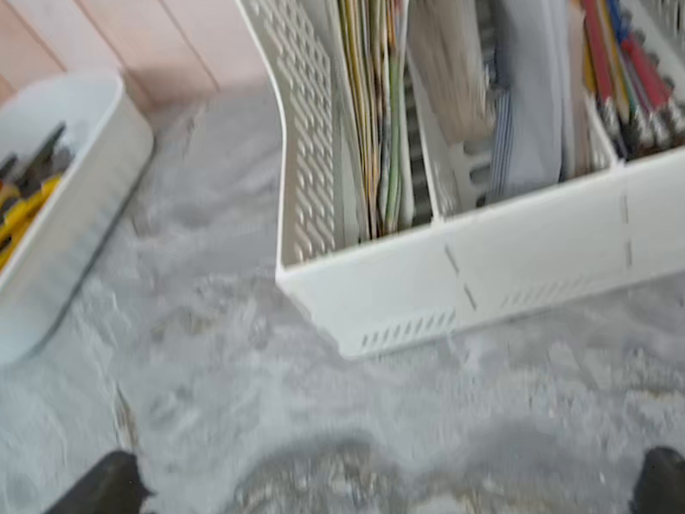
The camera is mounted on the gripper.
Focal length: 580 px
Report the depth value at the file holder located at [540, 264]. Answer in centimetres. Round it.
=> 28 centimetres, roughly.
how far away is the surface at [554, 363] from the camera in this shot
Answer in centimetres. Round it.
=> The camera is 31 centimetres from the surface at [554, 363].
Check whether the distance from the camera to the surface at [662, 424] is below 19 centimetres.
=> Nope.
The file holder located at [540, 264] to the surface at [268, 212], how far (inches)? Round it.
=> Close to 10 inches.
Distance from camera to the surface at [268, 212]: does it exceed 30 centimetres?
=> Yep.
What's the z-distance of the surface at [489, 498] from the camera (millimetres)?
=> The surface at [489, 498] sits about 292 millimetres away.
